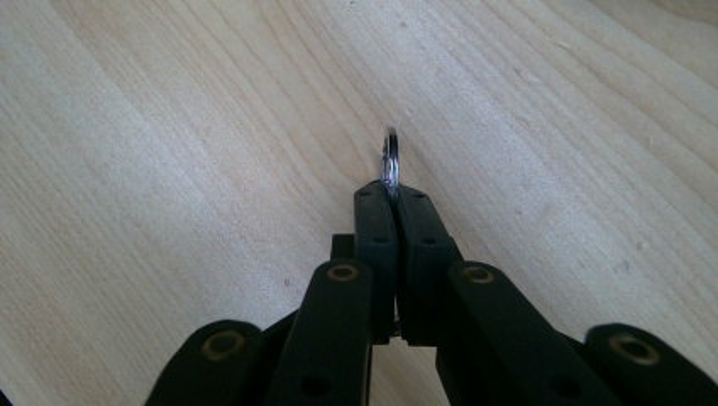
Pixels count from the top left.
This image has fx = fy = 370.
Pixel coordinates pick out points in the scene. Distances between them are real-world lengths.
The spot at (107, 163) lies at a distance from the spot at (82, 185) of about 1.1cm.
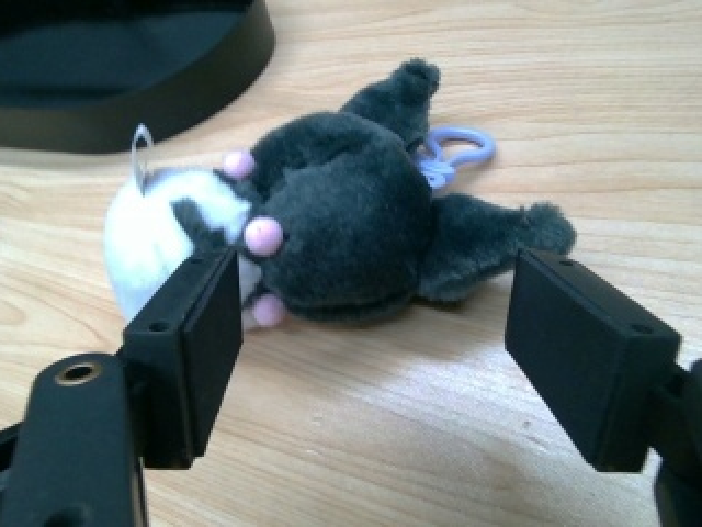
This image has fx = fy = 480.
The spot at (349, 225) lies at a distance from the plush toy seen at (330, 227) of about 0.6cm.
